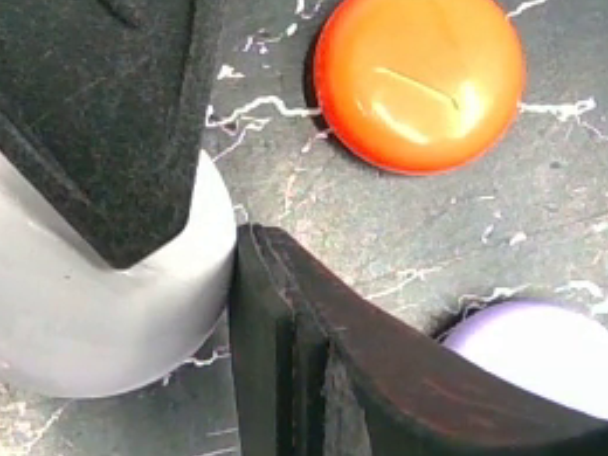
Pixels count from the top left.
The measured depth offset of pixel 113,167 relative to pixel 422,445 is 4.8 cm.
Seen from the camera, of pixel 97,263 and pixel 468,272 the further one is pixel 468,272.
